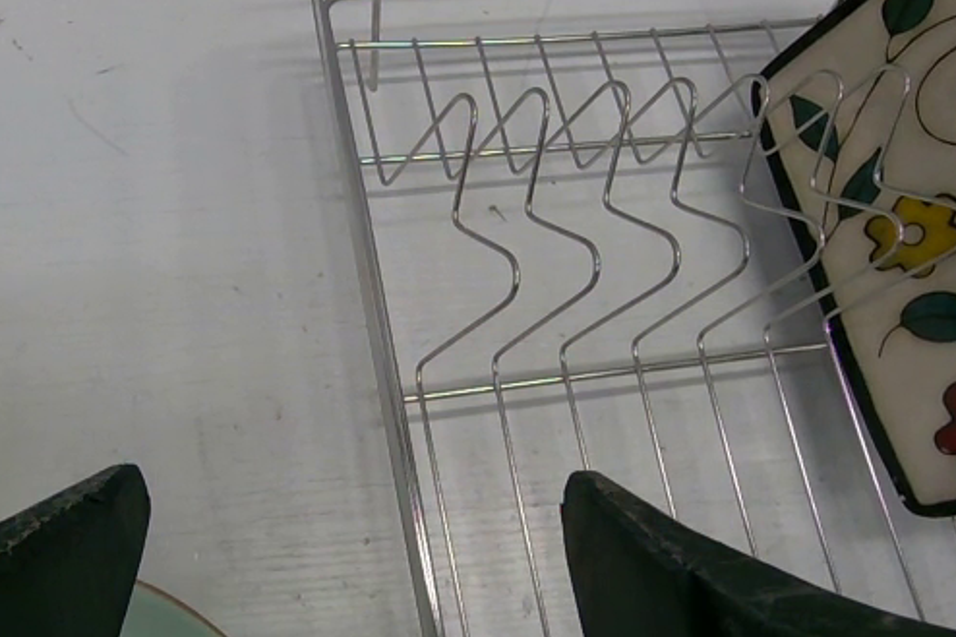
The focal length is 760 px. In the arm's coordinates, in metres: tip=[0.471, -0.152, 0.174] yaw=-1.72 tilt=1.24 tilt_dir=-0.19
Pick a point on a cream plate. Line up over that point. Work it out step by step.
Cream plate: at (916, 297)
Spot straight below the gripper: (316, 582)
Offset right in the picture ≈ 0.232 m
Offset up in the picture ≈ 0.107 m
Picture right, in the arm's axes = (cos(yaw), sin(yaw)) = (cos(-1.72), sin(-1.72)) = (-0.149, -0.989)
Picture up, in the arm's axes = (-sin(yaw), cos(yaw)) = (0.989, -0.149)
Move = offset right × picture right + offset up × picture up = 0.232 × (-0.149, -0.989) + 0.107 × (0.989, -0.149) = (0.071, -0.245) m
Goal = tip + move = (0.471, -0.152) + (0.071, -0.245) = (0.542, -0.397) m
Distance to move = √(0.071² + (-0.245)²) = 0.255 m
Lined up before the move (within 0.02 m)? 0.255 ≥ 0.02, so no
